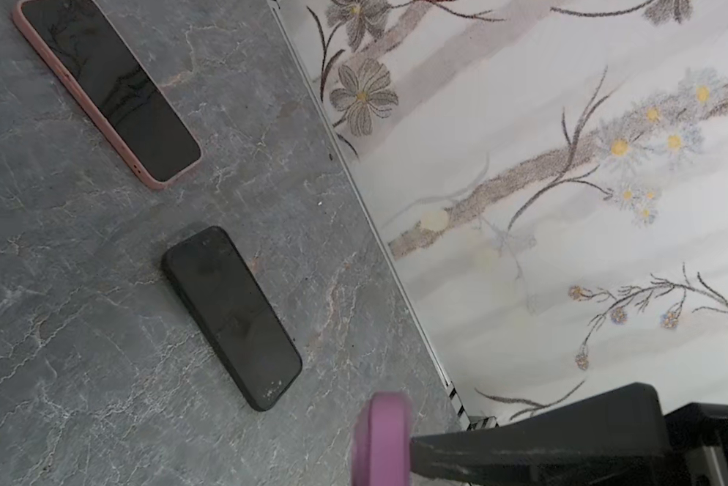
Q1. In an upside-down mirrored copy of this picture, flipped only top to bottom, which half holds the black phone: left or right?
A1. left

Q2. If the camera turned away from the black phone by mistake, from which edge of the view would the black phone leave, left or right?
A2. left

